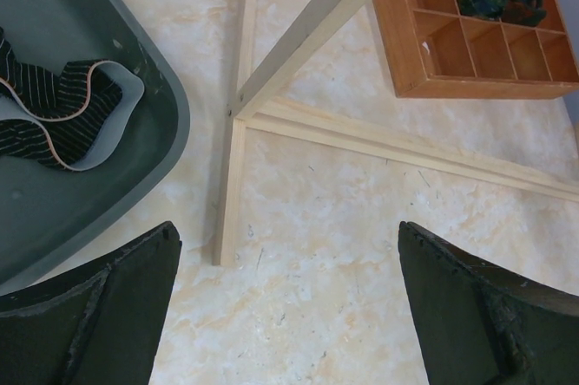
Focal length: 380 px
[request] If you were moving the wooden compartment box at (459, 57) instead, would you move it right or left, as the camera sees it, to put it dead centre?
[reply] left
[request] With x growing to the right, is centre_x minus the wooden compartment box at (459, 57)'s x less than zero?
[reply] yes
